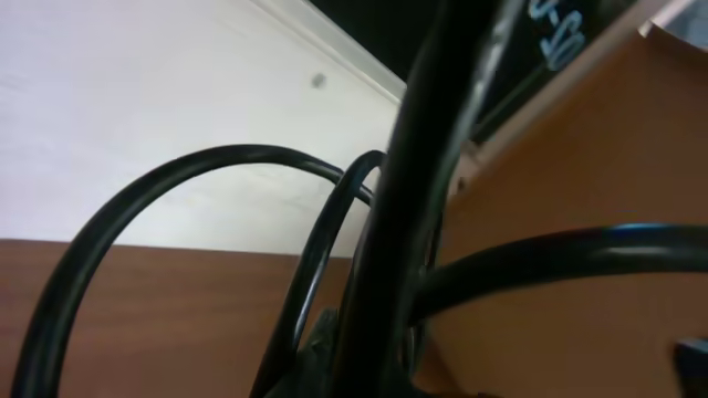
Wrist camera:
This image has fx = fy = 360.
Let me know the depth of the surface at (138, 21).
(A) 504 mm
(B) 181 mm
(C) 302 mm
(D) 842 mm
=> (C) 302 mm
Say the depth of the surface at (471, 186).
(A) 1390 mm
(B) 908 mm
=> (B) 908 mm
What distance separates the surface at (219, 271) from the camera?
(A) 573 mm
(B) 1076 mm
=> (A) 573 mm
